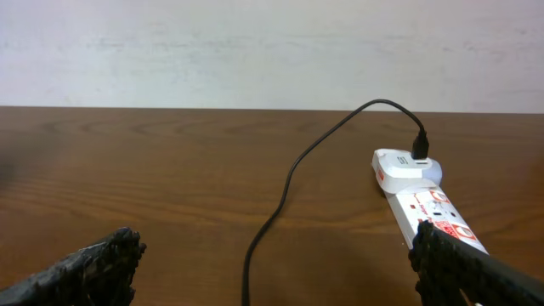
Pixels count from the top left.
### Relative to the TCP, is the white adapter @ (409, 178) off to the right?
yes

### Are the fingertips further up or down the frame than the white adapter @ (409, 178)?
down

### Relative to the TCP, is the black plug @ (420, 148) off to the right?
yes

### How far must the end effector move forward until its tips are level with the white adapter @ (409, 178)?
20.7 centimetres

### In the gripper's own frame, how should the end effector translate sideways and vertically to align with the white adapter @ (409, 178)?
right 16.1 centimetres; down 8.9 centimetres

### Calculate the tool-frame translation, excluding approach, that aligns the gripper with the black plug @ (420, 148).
right 17.8 centimetres; down 6.1 centimetres

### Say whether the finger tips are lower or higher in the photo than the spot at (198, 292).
higher

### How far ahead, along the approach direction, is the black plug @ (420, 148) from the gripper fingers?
22.8 centimetres

